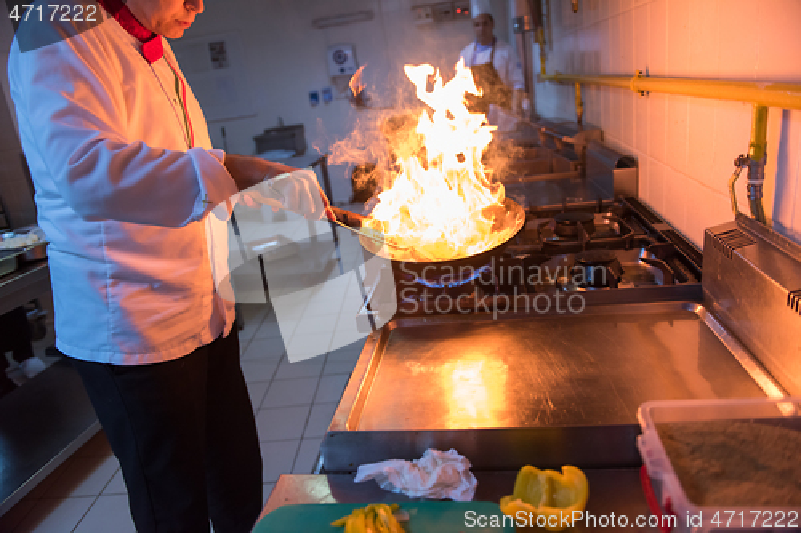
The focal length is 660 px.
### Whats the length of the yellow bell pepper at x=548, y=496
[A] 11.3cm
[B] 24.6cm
[A]

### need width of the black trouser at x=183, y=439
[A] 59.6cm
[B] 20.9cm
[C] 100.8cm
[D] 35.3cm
[D]

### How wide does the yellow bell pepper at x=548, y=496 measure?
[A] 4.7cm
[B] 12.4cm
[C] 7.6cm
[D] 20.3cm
[C]

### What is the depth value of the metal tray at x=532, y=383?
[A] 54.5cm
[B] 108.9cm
[B]

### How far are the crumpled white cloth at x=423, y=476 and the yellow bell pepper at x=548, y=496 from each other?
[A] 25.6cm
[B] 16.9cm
[B]

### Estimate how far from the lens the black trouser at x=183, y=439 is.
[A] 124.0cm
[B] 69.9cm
[A]

